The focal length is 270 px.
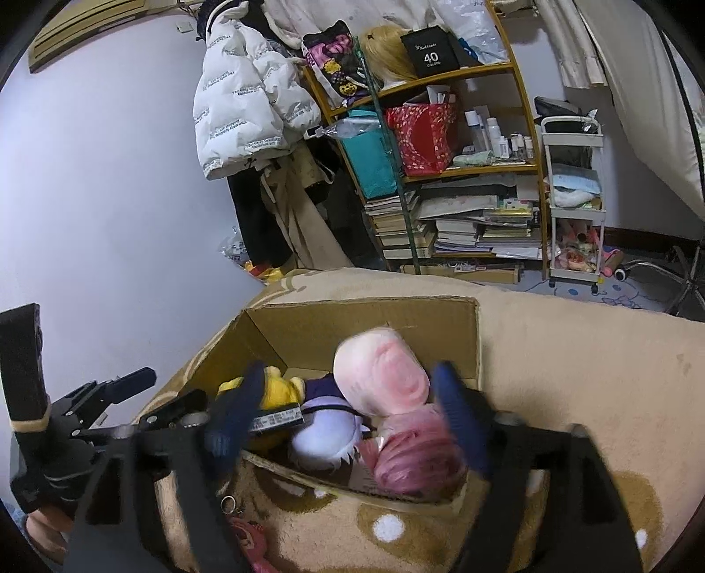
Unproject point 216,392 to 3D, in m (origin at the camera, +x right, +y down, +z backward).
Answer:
(-0.139, 0.103, -0.243)

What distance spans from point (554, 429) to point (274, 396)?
0.26m

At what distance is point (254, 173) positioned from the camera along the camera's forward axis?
0.95 metres

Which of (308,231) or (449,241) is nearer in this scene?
(449,241)

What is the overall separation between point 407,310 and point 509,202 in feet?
2.73

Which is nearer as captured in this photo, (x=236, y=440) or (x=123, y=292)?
(x=236, y=440)

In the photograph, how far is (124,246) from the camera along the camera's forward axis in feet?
2.80

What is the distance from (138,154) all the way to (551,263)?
1.72m

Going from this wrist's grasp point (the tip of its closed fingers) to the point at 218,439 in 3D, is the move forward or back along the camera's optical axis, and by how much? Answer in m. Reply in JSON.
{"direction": "back", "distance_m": 0.064}

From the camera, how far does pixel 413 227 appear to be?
3.104 ft

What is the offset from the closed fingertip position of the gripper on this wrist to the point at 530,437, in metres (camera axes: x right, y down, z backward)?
(0.053, 0.007, 0.069)

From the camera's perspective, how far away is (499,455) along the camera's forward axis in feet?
0.19

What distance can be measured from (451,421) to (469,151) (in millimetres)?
1000

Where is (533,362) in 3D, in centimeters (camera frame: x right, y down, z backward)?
(18.9, 7.3, -22.9)

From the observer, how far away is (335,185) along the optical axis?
1.11m

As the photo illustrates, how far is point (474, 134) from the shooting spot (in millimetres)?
733

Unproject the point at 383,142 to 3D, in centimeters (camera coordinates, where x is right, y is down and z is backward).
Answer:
(10.6, -49.4, -79.6)

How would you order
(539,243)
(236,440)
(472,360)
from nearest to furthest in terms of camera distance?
(236,440)
(472,360)
(539,243)

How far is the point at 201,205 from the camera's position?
107.8 cm

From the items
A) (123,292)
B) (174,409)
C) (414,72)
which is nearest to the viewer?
(174,409)

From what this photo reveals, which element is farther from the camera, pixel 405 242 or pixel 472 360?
pixel 405 242

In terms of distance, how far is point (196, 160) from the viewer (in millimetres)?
1013

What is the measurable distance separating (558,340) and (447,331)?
152mm

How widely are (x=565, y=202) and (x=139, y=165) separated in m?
1.61

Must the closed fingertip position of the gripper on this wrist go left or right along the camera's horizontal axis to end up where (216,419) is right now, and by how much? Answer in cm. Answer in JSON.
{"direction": "left", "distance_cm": 4.4}

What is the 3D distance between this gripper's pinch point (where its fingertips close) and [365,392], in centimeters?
9.6

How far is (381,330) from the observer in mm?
232
